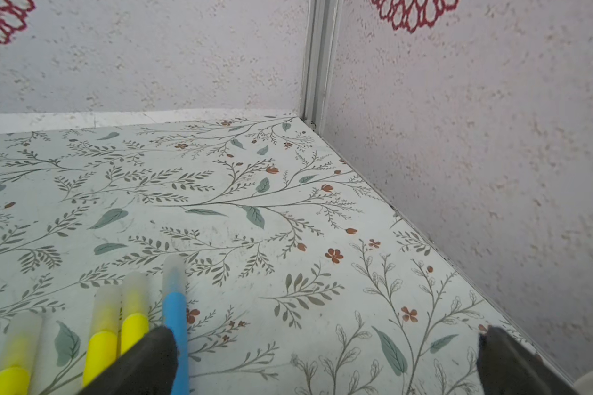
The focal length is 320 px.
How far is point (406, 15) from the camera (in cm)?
40.5
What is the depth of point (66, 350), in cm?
19.5
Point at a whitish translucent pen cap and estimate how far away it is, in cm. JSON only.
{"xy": [20, 348], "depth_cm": 18.1}
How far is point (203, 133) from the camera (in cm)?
46.2
